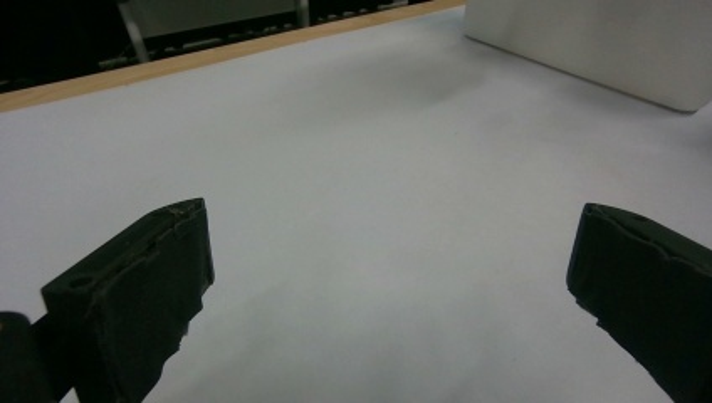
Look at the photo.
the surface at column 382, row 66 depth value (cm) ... 38.5
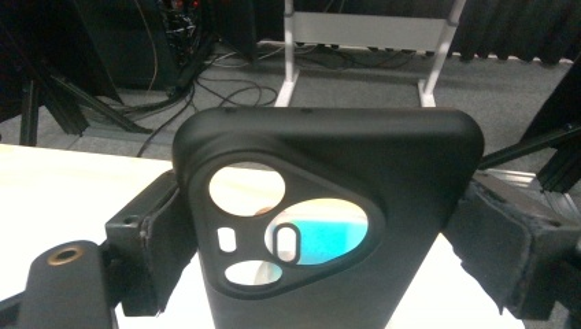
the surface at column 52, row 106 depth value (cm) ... 127.0
